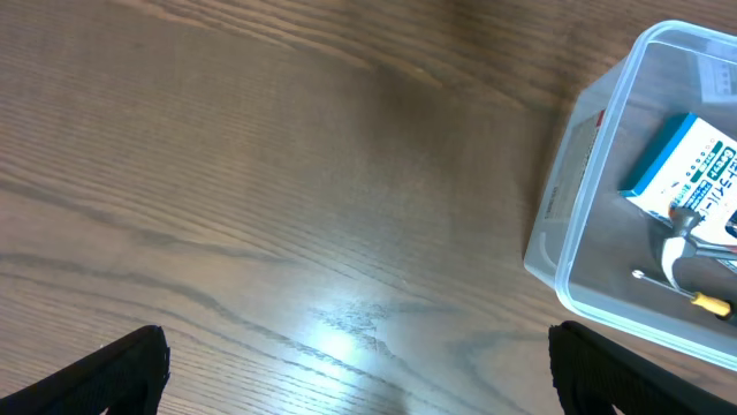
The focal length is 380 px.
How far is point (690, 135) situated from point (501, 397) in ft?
0.848

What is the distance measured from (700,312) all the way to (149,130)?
0.507 meters

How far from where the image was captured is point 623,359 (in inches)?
2.84

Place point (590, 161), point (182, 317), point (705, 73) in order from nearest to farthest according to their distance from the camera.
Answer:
point (590, 161) → point (705, 73) → point (182, 317)

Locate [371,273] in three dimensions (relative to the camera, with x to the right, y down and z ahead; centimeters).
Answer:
(0.0, 5.7, 32.8)

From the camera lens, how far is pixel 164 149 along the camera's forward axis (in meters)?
0.339

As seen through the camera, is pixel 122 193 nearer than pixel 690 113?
No

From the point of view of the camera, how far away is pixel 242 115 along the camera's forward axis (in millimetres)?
335

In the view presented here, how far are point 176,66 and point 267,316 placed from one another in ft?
0.791

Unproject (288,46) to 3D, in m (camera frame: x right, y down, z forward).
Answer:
(-0.074, -0.144, 0.333)

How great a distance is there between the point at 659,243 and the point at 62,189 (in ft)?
1.748

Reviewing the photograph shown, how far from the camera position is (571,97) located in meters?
0.320

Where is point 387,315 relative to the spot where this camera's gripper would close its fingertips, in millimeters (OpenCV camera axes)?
(15, 59, 232)

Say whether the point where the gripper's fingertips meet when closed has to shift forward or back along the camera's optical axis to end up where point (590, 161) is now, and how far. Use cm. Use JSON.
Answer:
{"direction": "forward", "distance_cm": 13.1}

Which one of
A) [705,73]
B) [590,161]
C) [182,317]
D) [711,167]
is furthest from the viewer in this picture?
[182,317]

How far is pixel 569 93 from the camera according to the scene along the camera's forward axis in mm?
320

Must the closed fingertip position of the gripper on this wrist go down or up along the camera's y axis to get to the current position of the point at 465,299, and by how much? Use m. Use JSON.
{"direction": "down", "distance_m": 0.045}

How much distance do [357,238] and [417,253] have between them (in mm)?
54

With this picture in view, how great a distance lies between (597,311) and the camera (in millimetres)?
224

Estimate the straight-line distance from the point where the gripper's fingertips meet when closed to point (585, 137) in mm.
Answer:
229

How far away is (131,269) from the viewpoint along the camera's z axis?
340mm

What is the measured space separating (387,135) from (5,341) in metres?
0.402

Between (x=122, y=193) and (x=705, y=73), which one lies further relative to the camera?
(x=122, y=193)

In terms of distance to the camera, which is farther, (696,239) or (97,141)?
(97,141)

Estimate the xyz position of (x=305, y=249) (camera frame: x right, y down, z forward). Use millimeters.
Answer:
(-58, 36, 331)

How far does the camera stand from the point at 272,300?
0.333m

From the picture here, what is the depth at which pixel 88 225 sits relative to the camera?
34.2 centimetres
